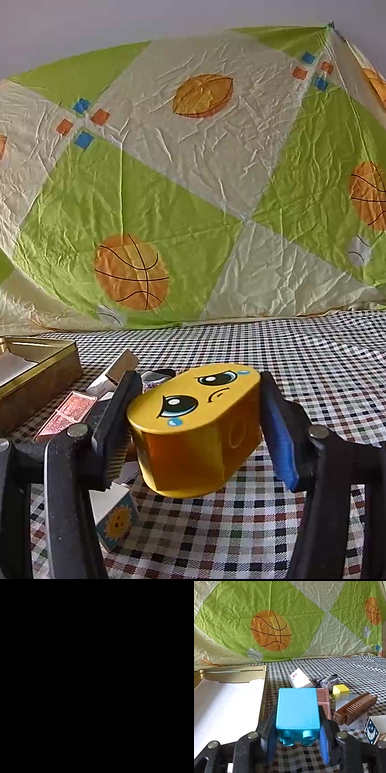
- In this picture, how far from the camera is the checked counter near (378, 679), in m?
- 0.365 m
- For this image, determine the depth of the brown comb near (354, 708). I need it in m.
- 0.175 m
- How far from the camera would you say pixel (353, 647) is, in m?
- 0.602 m
